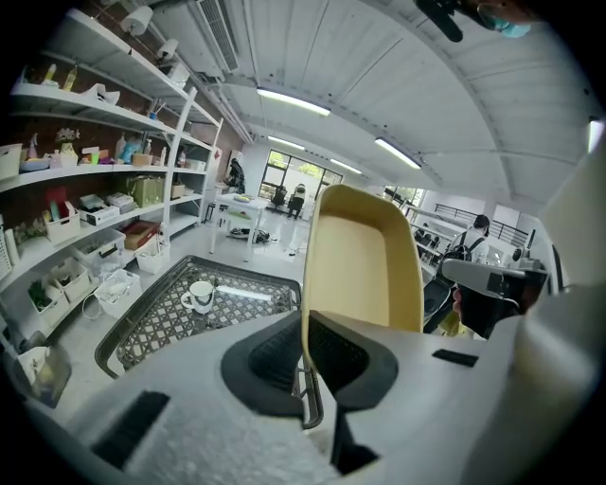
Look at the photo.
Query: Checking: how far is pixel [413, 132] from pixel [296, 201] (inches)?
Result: 161.6 inches
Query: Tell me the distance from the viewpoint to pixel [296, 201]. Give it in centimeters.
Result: 522.1 centimeters
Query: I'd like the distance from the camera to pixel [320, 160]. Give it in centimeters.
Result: 470.1 centimeters
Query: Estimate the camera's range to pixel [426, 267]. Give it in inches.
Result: 102.7 inches
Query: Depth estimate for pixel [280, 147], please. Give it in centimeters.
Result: 450.0 centimeters
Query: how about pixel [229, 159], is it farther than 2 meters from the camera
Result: yes
